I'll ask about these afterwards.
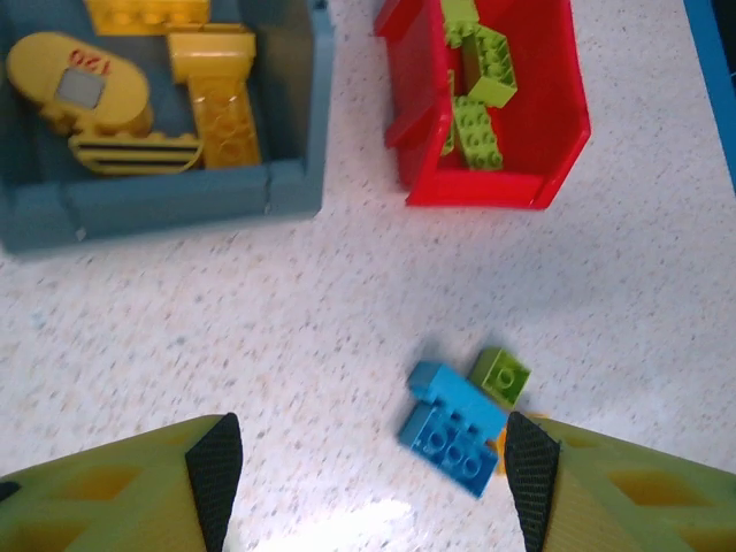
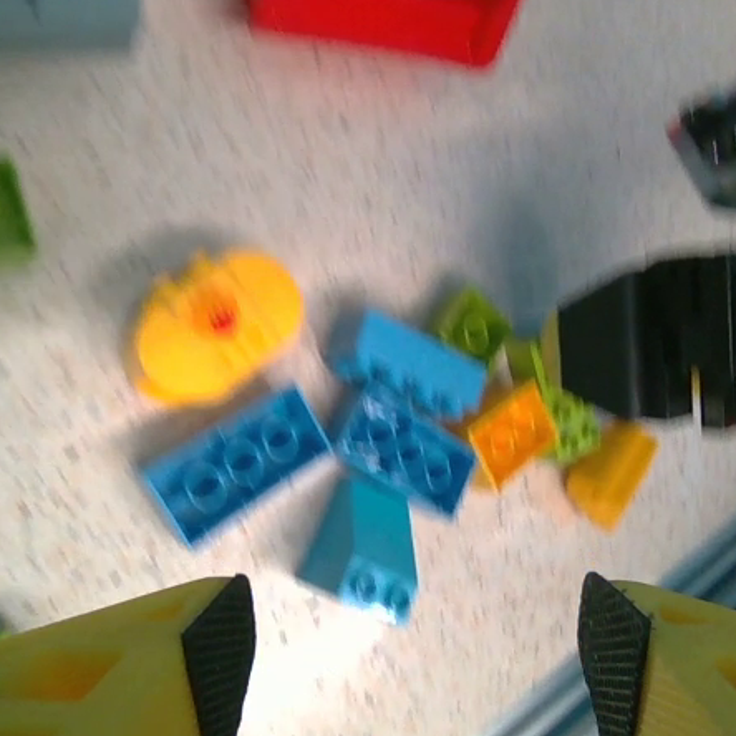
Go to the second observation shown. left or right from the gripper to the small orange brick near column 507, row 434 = right
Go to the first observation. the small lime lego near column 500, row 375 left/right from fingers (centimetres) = right: 8.8
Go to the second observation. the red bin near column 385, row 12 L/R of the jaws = left
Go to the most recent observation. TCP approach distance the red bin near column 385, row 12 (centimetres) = 23.4
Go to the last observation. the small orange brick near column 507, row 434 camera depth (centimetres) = 30.1
